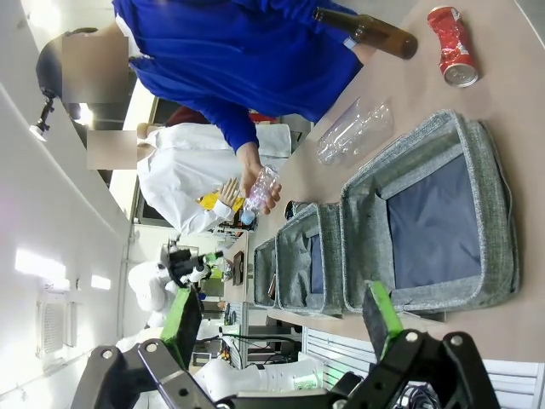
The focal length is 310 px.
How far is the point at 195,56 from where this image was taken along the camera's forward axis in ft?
2.180

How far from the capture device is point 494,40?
28.9 cm

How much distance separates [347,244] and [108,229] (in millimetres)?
4482

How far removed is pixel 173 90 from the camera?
77.7 centimetres

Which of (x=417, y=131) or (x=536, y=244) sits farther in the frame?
(x=417, y=131)

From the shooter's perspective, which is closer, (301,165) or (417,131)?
(417,131)

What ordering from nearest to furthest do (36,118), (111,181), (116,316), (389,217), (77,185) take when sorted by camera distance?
1. (389,217)
2. (36,118)
3. (77,185)
4. (116,316)
5. (111,181)

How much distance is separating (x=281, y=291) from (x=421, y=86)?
0.607 meters

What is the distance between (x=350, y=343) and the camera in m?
0.837

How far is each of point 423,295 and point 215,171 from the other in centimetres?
107.6

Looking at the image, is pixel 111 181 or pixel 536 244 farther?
pixel 111 181

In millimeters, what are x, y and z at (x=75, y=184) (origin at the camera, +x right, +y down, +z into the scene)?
(-2182, -289, 2908)

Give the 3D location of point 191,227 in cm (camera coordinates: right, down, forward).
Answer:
(-36.8, 7.4, 135.3)

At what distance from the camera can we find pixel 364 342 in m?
0.772

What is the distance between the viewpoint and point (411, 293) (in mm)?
428

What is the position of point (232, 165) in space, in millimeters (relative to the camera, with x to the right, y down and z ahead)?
(-175, -196, 1328)

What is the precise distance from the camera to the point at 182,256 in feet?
3.187

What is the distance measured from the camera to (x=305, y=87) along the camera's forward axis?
759mm

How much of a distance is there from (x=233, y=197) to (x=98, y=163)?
0.615 m

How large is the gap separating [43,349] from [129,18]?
2.817 meters

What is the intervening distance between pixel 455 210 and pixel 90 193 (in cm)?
395.4

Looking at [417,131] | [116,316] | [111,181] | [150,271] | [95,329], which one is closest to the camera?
[417,131]

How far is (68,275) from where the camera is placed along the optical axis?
9.044ft
